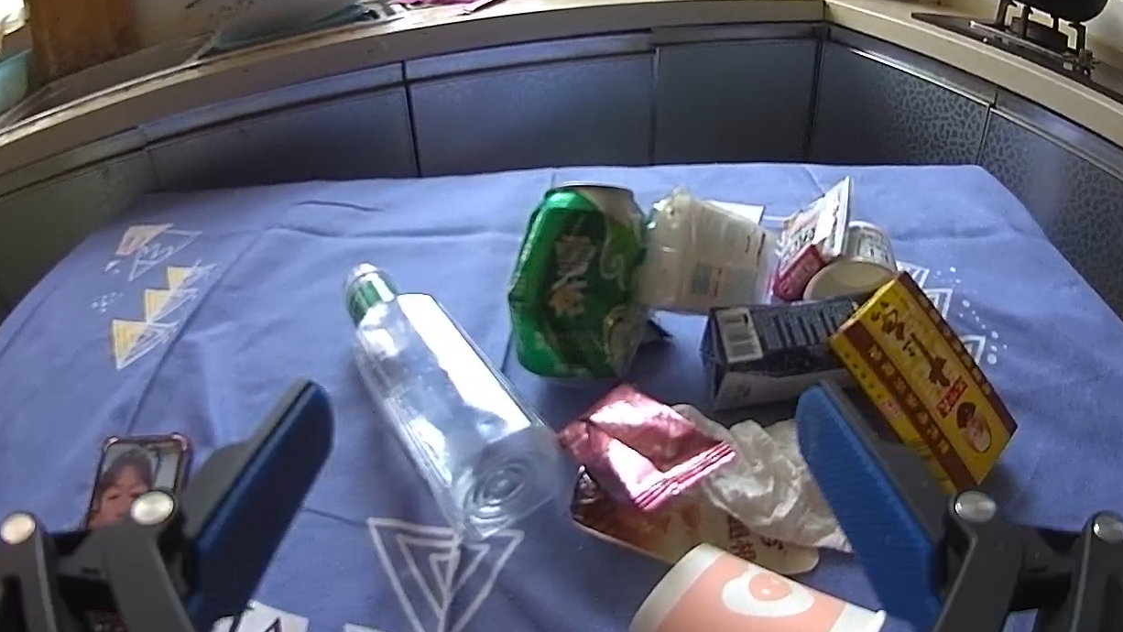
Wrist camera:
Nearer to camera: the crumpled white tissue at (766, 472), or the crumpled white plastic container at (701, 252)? Closer: the crumpled white tissue
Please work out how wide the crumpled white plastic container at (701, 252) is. roughly 6.2 centimeters
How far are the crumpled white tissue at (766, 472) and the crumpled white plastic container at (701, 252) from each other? That's roughly 12.1 centimeters.
